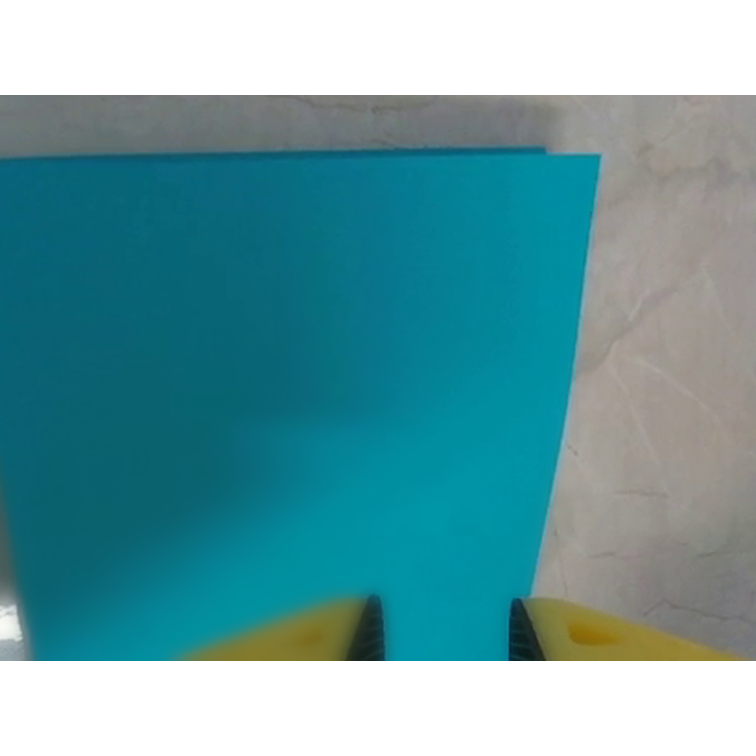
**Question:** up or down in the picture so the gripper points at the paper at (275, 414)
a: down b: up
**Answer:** b

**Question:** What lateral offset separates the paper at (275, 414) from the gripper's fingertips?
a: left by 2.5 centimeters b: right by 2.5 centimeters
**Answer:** a

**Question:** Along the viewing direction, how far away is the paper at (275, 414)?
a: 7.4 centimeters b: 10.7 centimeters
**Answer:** b

